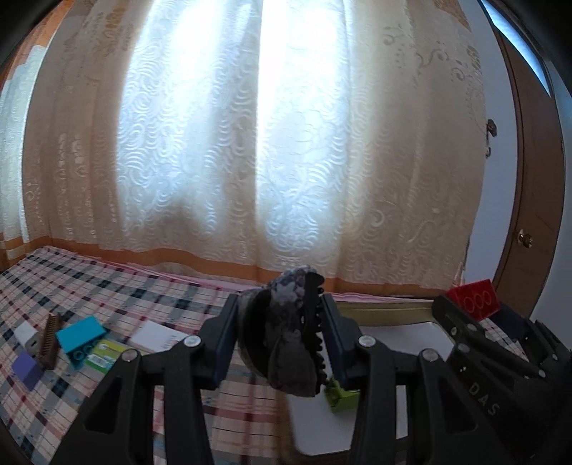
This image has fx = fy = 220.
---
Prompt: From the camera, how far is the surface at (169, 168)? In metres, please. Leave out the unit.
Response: 0.35

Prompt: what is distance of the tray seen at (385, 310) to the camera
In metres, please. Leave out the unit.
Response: 0.29

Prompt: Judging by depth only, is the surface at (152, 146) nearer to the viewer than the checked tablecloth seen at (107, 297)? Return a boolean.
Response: false

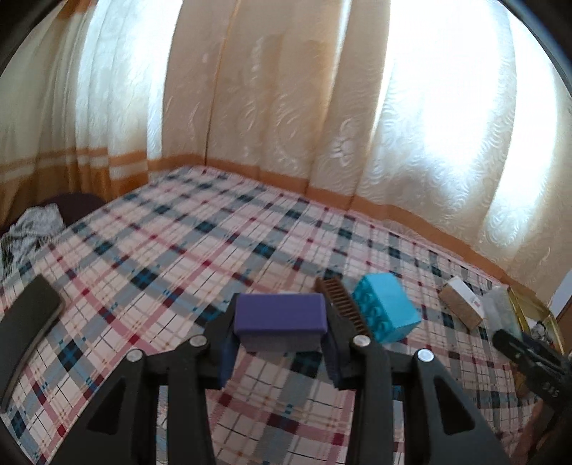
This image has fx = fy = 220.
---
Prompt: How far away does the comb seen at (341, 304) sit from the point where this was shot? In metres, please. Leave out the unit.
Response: 0.19

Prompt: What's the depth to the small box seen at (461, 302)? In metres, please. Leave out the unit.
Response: 0.21

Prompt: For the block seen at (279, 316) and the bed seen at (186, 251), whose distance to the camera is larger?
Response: bed

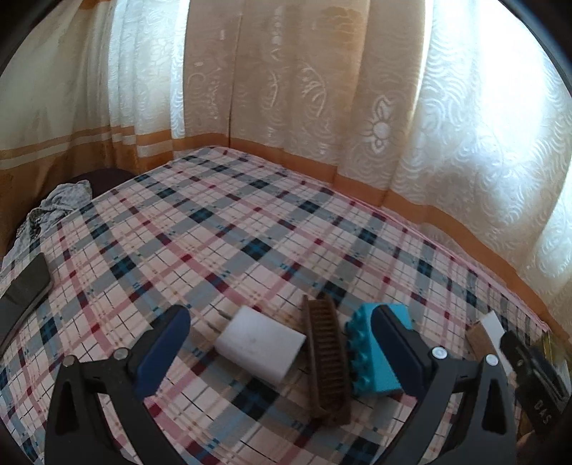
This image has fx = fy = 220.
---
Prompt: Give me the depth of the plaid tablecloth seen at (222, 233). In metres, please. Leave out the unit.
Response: 0.22

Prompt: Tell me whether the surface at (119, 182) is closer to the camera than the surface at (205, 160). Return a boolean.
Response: false

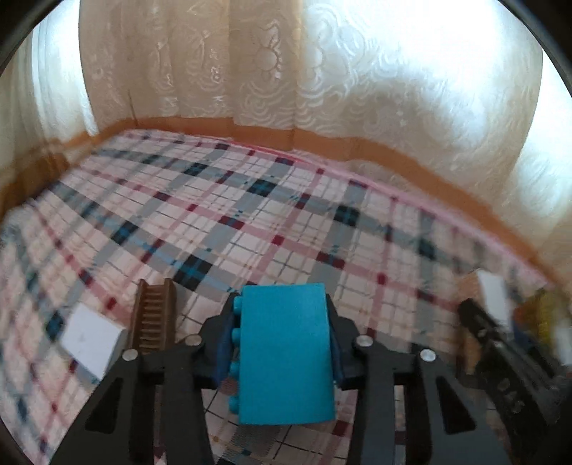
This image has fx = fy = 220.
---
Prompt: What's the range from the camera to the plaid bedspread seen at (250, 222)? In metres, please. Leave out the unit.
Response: 0.18

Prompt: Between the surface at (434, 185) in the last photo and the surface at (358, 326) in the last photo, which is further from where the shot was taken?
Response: surface at (434, 185) in the last photo

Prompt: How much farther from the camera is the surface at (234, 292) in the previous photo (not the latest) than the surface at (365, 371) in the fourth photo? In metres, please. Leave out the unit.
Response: 0.11

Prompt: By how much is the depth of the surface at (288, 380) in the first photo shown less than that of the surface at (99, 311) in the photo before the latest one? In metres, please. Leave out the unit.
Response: 0.05

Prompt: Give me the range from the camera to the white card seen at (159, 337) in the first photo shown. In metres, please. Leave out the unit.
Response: 0.20

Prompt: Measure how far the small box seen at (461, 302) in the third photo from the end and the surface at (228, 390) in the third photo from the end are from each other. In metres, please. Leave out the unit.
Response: 0.29

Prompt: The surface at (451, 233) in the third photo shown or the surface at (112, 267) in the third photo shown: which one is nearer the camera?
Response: surface at (112, 267) in the third photo shown

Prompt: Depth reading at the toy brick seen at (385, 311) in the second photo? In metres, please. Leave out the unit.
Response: 0.16

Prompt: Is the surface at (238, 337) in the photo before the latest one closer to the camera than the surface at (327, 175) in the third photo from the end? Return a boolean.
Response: true

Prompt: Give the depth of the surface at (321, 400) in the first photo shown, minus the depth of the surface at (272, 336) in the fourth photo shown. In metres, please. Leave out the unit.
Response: 0.09

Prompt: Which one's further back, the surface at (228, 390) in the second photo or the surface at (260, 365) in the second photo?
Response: surface at (260, 365) in the second photo

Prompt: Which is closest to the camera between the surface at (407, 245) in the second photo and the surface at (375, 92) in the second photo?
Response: surface at (375, 92) in the second photo

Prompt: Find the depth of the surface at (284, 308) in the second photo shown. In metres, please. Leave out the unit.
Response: 0.09

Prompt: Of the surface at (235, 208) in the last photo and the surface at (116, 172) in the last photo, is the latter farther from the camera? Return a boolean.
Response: true

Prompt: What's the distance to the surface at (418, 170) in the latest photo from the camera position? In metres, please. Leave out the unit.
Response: 0.21

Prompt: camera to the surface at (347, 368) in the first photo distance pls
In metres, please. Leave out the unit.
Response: 0.07

